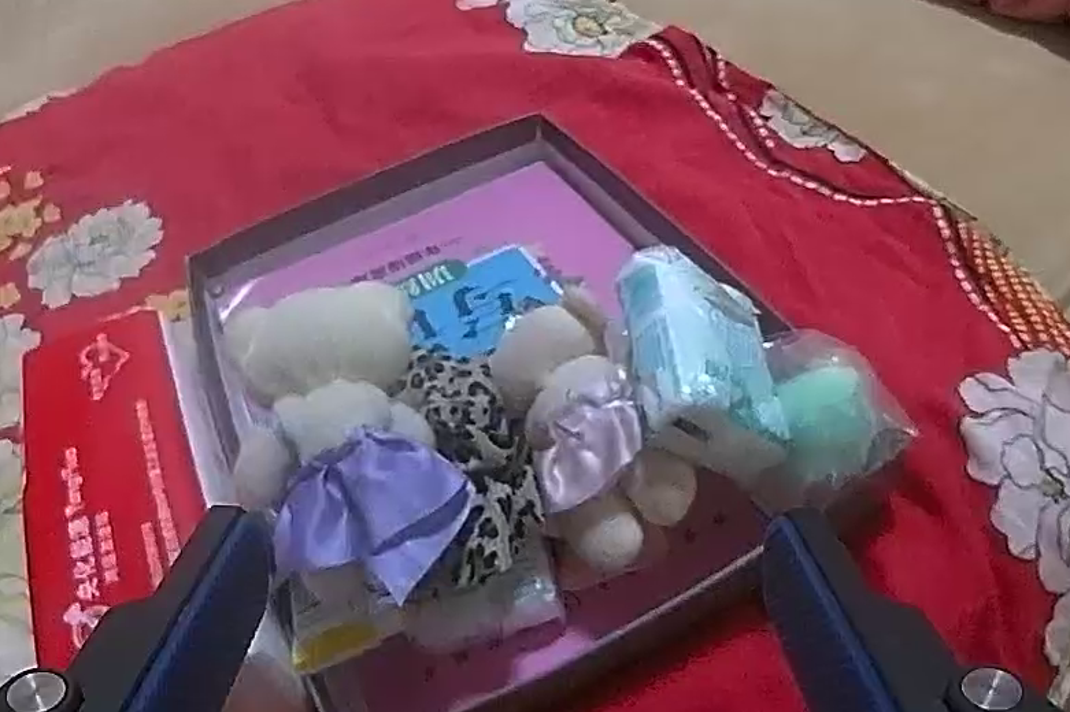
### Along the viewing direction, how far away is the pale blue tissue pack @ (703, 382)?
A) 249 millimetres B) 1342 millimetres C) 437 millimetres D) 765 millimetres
A

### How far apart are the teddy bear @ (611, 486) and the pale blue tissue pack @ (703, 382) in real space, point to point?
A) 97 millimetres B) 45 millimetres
B

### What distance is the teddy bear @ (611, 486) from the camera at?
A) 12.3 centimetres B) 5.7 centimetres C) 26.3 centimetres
C

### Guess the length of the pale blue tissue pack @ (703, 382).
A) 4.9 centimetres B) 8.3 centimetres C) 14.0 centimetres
B

